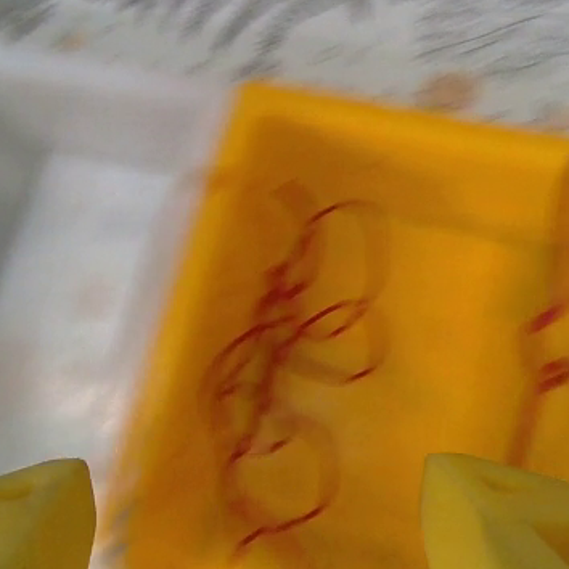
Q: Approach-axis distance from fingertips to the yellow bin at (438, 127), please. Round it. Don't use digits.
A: Eleven centimetres
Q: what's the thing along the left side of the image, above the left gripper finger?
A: a white bin or tray
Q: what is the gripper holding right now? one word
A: nothing
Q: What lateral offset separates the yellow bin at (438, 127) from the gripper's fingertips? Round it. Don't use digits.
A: Right by six centimetres
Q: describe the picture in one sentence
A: A blurry wrist-camera view of a yellow-orange bin with thin reddish loops in it, next to a white container on a pale patterned surface, with two yellow gripper fingers at the bottom.
